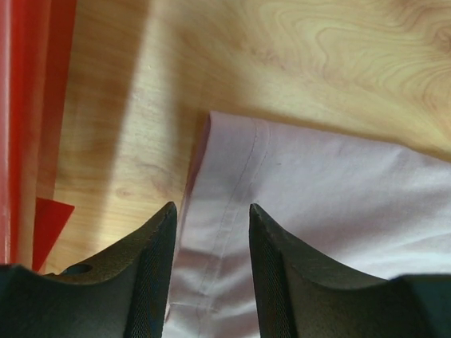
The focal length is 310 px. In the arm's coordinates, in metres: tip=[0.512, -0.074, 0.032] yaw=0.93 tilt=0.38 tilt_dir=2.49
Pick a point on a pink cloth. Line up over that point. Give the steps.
Pink cloth: pixel (378, 205)
Where the gripper would land: (212, 198)
Error right in the image: about 0.085 m
Error up in the image: about -0.002 m
Image right, in the arm's axes = (cos(yaw), sin(yaw)) = (cos(0.93), sin(0.93)) = (0.598, 0.802)
Image up, in the arm's axes = (-sin(yaw), cos(yaw)) = (-0.802, 0.598)
Move = error right * image right + error up * image up = 0.085 * (0.598, 0.802) + (-0.002) * (-0.802, 0.598) = (0.052, 0.067) m
Target = tip + move = (0.512, -0.074) + (0.052, 0.067) = (0.564, -0.007) m
Length of the move = sqrt(0.052^2 + 0.067^2) = 0.085 m
Lined up before moving (within 0.02 m)? 0.085 >= 0.02, so no
